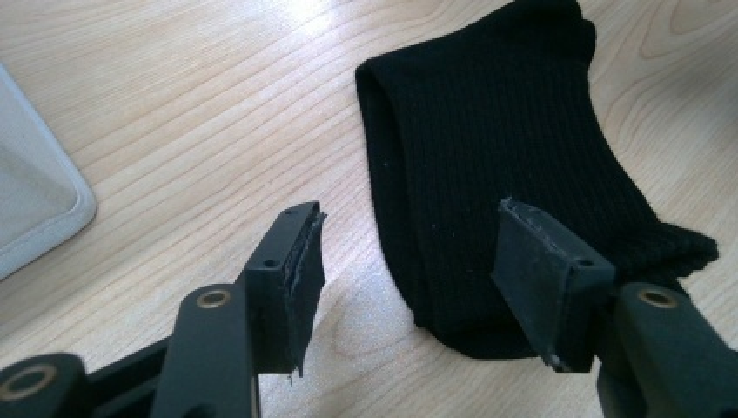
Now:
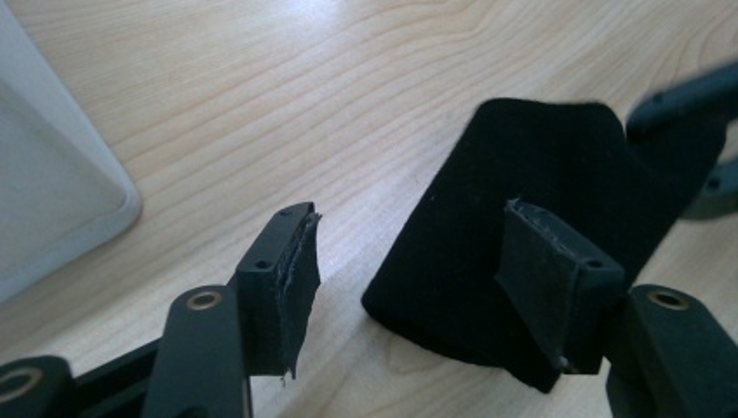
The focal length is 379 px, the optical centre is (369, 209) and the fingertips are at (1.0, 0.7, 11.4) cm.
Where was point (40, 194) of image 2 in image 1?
out of view
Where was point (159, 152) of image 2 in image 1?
[116, 156]
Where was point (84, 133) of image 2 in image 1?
[41, 142]
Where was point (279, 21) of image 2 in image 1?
[236, 24]
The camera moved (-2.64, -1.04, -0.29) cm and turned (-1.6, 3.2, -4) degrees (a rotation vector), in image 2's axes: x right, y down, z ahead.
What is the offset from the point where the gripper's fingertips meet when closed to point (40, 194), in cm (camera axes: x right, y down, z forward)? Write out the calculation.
Same point in image 1: out of view, so can't triangulate
Depth ≈ 10.3 cm
Right of the camera = (x − centre x) × depth / focal length = (40 − 369) × 10.3 / 379 = -8.9 cm
Down from the camera = (y − centre y) × depth / focal length = (194 − 209) × 10.3 / 379 = -0.4 cm
From the fingertips = (right, down, depth) − fingertips = (-8.9, -0.4, 10.3) − (1.0, 0.7, 11.4) = (-9.9, -1.1, -1.1) cm
Is that point where the fingertips would close? no
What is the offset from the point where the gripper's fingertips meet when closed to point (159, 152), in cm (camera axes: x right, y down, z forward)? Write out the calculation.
Same point in image 1: (116, 156)
Lens distortion: small
Without the rotation = (116, 156) rotated by (1.6, -3.2, 4) degrees = (88, 124)
Parallax in x = 88 − 159 = -71 px
Pixels from centre = 88 − 369 = -281 px
Depth = (focal length × move right − pixels from centre × move ahead) / parallax = (379 × (-2.64) − (-281) × (-0.29)) / (-71) = (-1000.56 − 81.49) / (-71) = -1082.05 / (-71) = 15.2 cm
Right of the camera = (x − centre x) × depth / focal length = (159 − 369) × 15.2 / 379 = -8.4 cm
Down from the camera = (y − centre y) × depth / focal length = (152 − 209) × 15.2 / 379 = -2.3 cm
From the fingertips = (right, down, depth) − fingertips = (-8.4, -2.3, 15.2) − (1.0, 0.7, 11.4) = (-9.4, -3.0, 3.8) cm
Is that point where the fingertips would close? no
